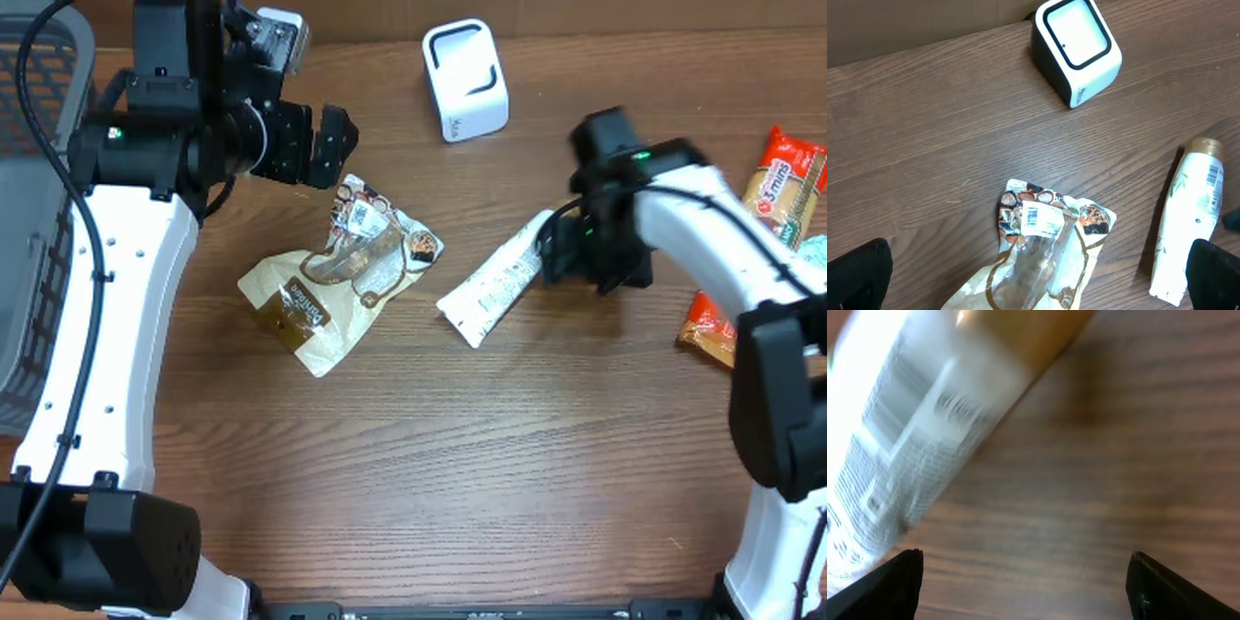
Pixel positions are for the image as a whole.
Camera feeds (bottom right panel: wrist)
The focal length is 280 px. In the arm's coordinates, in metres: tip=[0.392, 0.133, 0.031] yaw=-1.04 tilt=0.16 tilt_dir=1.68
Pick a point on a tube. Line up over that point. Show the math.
Tube: pixel (897, 439)
Spot straight below the gripper: (1035, 510)
Gap right in the picture ≈ -0.034 m
Gap up in the picture ≈ 0.045 m
Picture right, in the arm's axes = (cos(yaw), sin(yaw)) = (cos(-1.04), sin(-1.04)) = (0.506, -0.862)
Picture up, in the arm's axes = (-sin(yaw), cos(yaw)) = (0.862, 0.506)
Move = gap right × picture right + gap up × picture up = -0.034 × (0.506, -0.862) + 0.045 × (0.862, 0.506) = (0.022, 0.052) m
Goal = tip + move = (0.392, 0.133) + (0.022, 0.052) = (0.414, 0.185) m
Distance to move = √(0.022² + 0.052²) = 0.056 m
Lined up before the move (within 0.02 m)? 0.056 ≥ 0.02, so no
